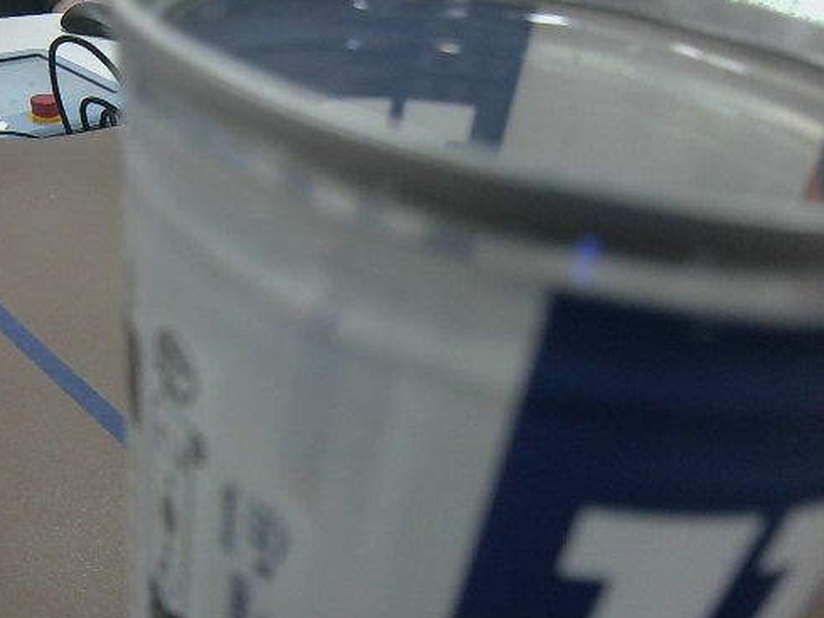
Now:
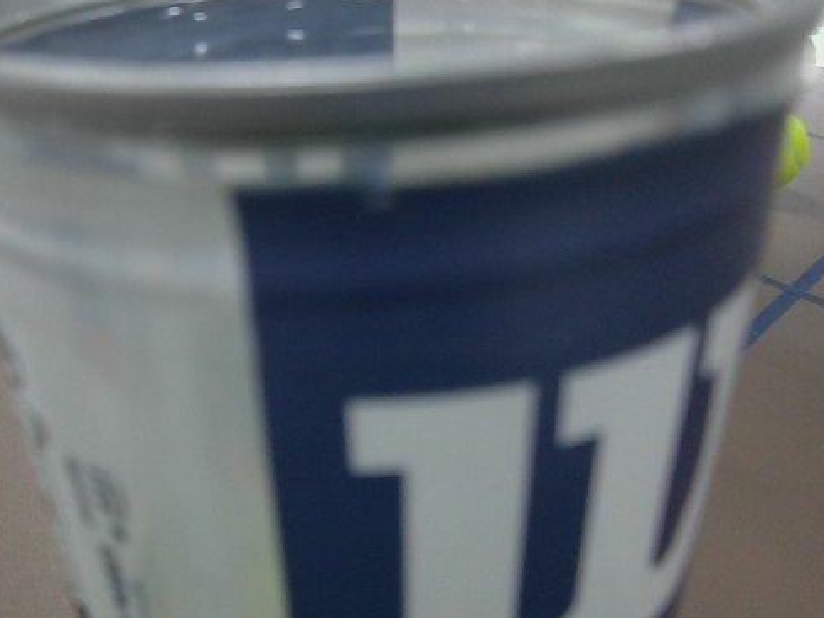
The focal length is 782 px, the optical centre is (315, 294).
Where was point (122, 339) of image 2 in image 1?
moved
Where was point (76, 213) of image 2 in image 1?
moved
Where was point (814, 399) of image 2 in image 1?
hidden
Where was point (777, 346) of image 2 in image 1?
hidden
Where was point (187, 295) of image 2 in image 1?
moved
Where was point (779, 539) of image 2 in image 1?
hidden
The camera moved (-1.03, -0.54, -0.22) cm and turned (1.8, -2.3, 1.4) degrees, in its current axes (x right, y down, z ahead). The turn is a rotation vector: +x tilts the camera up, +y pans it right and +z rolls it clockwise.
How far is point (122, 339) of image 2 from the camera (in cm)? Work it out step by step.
Match in image 1: it moved, so can't triangulate
Depth by eye ~ 11.9 cm
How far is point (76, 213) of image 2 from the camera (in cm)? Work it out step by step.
Match in image 1: it moved, so can't triangulate
Depth by eye ~ 11.7 cm
